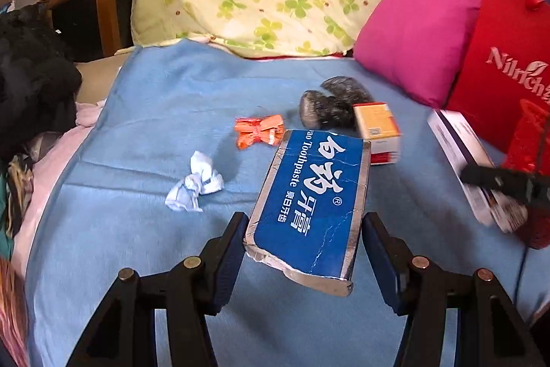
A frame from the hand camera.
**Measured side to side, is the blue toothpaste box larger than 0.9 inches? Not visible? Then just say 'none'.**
Yes

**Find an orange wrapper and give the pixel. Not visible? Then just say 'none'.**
(x=260, y=131)

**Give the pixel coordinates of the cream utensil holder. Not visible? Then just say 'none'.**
none

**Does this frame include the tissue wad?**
Yes

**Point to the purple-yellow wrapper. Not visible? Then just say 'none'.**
none

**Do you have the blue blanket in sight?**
Yes

